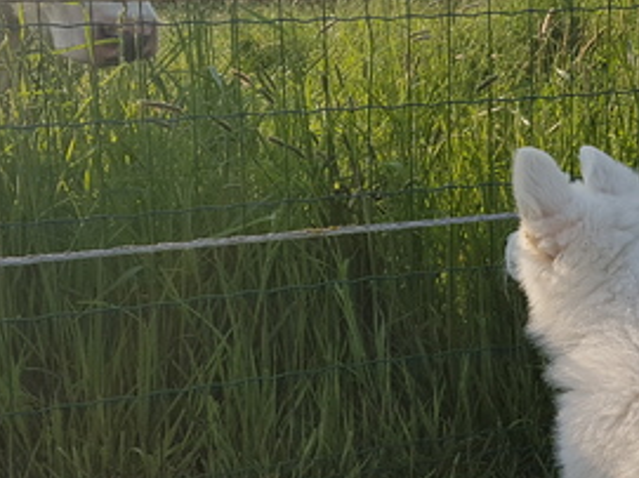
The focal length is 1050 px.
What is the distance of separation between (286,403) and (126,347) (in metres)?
0.56

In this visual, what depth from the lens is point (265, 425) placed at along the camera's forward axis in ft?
11.3

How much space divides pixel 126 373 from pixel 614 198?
5.46 ft

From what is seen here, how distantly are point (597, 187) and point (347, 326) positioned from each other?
3.68 ft

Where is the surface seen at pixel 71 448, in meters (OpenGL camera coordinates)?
(-0.76, -0.64, -3.33)

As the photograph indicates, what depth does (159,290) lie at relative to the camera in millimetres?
3497

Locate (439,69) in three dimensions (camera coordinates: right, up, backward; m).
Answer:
(0.47, 0.67, -4.11)

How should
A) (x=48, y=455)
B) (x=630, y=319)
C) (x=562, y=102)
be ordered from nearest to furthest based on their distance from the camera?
(x=630, y=319)
(x=48, y=455)
(x=562, y=102)

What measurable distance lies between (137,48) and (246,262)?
34.8 inches

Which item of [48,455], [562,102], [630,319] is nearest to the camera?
[630,319]

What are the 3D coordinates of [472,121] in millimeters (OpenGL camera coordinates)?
(560, 431, -3821)

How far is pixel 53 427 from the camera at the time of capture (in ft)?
10.8

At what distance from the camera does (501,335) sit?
12.2 ft

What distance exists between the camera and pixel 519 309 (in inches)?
146

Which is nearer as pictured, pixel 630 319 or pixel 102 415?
pixel 630 319

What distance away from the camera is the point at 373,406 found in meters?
3.60

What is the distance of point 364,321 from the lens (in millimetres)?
3698

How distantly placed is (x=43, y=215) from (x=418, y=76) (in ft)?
4.95

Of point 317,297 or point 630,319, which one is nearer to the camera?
point 630,319

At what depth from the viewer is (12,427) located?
3318mm

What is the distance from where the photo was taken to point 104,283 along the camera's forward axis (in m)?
3.38

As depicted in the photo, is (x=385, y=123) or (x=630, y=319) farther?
(x=385, y=123)

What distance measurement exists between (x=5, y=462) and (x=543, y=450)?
1.76m
